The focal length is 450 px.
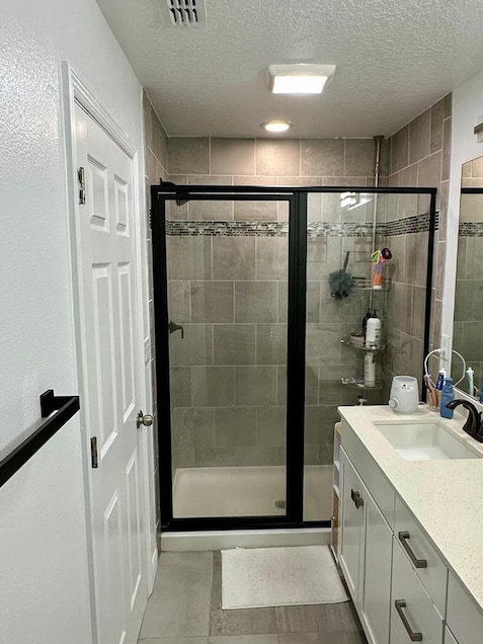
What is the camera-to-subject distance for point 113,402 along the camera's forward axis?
1619mm

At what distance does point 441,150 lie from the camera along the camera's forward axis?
7.27ft

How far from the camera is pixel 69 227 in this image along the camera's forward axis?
1167mm

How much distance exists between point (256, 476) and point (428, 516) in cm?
175

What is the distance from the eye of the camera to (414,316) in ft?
8.14

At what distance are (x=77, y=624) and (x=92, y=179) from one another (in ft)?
4.09

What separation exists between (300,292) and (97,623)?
5.75 feet

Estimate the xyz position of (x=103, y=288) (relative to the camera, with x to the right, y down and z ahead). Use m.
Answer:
(-0.45, -0.11, 1.50)

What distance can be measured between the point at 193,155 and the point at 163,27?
1.45 metres

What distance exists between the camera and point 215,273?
2764mm

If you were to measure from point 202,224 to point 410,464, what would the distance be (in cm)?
175

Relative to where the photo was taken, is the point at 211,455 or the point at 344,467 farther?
the point at 211,455

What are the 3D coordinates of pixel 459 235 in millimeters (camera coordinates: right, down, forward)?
(1032, -410, 2077)

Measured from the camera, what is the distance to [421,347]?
7.92ft

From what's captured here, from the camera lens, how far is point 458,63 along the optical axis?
5.91 ft

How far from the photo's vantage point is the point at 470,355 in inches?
79.6

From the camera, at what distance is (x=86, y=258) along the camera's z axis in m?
1.28

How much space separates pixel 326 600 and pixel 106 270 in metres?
1.85

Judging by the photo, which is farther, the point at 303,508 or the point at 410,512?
the point at 303,508

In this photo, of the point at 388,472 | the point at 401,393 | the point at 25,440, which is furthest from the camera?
the point at 401,393

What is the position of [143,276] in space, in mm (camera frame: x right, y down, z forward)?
(-454, -210, 2095)

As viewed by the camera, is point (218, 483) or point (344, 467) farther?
point (218, 483)

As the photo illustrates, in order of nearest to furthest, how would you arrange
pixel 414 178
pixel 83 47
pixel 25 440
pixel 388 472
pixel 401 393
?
1. pixel 25 440
2. pixel 83 47
3. pixel 388 472
4. pixel 401 393
5. pixel 414 178
